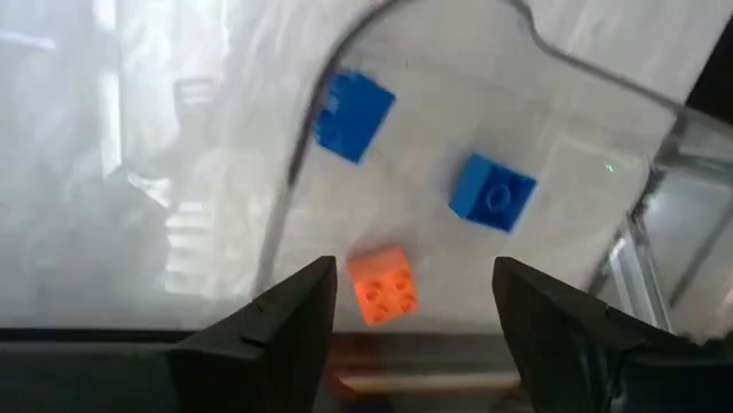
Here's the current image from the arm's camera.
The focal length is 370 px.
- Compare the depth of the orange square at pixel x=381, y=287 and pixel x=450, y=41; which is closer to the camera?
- Pixel x=450, y=41 is nearer the lens.
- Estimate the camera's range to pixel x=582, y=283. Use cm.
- It's 28.6 centimetres away.
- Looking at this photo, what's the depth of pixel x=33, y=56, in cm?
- 14.4 centimetres.
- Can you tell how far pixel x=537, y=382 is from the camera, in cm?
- The camera is 8.1 centimetres from pixel x=537, y=382.
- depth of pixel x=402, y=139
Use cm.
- Somewhere near 19.9 centimetres.
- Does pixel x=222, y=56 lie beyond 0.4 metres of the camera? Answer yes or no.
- no
